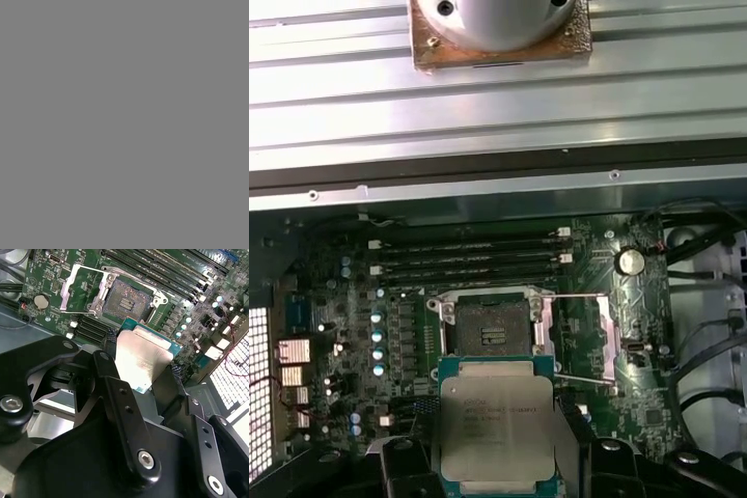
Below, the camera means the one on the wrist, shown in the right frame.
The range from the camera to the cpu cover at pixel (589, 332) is 13.1 in.
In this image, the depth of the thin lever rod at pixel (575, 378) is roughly 12.9 in.
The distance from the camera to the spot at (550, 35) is 14.1 in.
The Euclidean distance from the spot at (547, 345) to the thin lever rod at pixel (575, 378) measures 1.4 in.
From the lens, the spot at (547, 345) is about 12.6 in away.
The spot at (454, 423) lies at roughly 6.1 in from the camera.
